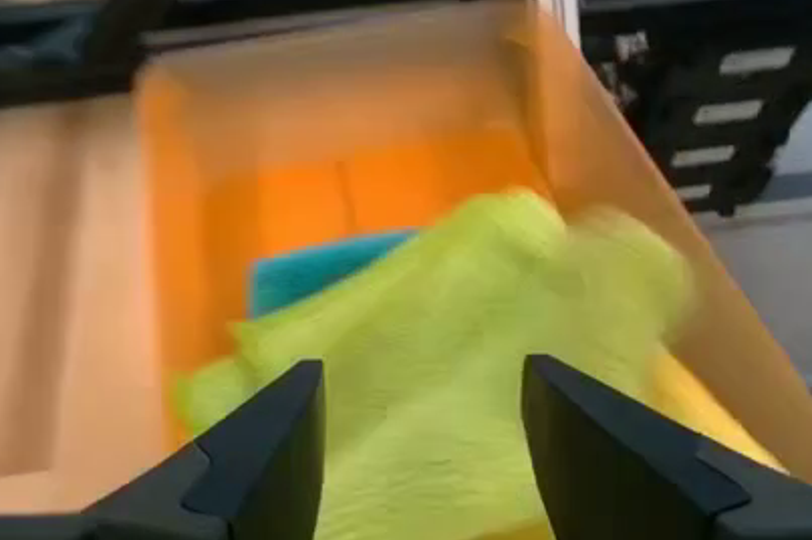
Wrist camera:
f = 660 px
Along the gripper's pointing axis, does a displacement of 5 centimetres bring the fingertips beyond the plane level with the lime green towel at 456,339? (yes/no) no
Relative to the orange bin at 595,144, how far left/right, up/down and forward/back is the lime green towel at 456,339, using the camera's directions? I need it in centimetres. Use signs: + is right and up and forward. [-6.6, -7.5, -5.5]
